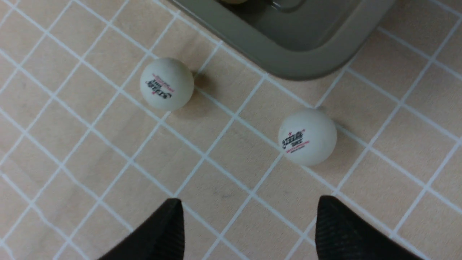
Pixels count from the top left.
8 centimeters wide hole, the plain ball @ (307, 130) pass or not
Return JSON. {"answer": true}
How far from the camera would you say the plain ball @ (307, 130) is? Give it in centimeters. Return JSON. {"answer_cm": 21.3}
